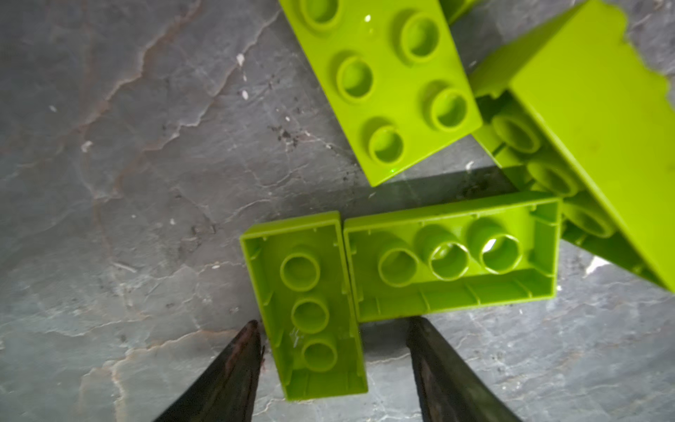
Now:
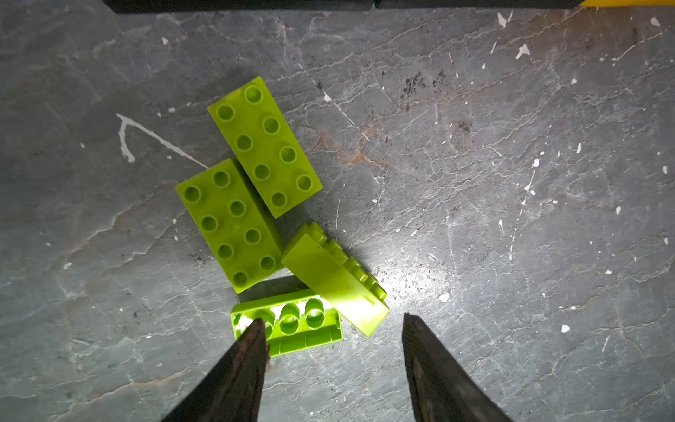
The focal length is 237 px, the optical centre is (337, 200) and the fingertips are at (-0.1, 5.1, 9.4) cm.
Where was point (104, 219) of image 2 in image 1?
[127, 59]
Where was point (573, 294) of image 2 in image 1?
out of view
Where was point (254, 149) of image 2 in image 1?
out of view
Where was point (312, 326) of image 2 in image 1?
[491, 268]
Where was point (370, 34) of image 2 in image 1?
out of view
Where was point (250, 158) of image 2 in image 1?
out of view
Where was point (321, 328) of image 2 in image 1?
[508, 274]
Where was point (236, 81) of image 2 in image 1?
out of view
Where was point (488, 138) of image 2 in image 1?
out of view
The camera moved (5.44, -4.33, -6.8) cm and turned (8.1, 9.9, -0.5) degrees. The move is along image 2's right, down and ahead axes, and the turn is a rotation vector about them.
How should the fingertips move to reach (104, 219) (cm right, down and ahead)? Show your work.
In image 1: (127, 59)
Lens distortion: small
Corrected for the turn = (127, 59) rotated by (-8.1, -9.9, 0.5) degrees = (64, 78)
Parallax in y = 78 - 219 = -141 px
Pixels from centre = 78 - 200 = -122 px
Depth = (focal length * move down - pixels from centre * move ahead) / parallax = (237 * (-4.33) - (-122) * (-6.8)) / (-141) = (-1026.21 - 829.6) / (-141) = -1855.81 / (-141) = 13.2 cm
Right of the camera = (x - centre x) * depth / focal length = (104 - 337) * 13.2 / 237 = -13.0 cm
Down from the camera = (y - centre y) * depth / focal length = (219 - 200) * 13.2 / 237 = 1.1 cm
Offset = (right, down, depth) - fingertips = (-13.0, 1.1, 13.2) - (-0.1, 5.1, 9.4) = (-12.9, -4.0, 3.8) cm
Would closing now pinch that exact spot? no
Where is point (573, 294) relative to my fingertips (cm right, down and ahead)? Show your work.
In image 1: out of view, so can't triangulate
Depth by eye ≈ 18.9 cm
Right of the camera ≈ 19.0 cm
Down from the camera ≈ 7.0 cm
Offset = (right, down, depth) - fingertips = (19.0, 7.0, 18.9) - (-0.1, 5.1, 9.4) = (19.1, 1.9, 9.5) cm
Would closing now pinch that exact spot? no
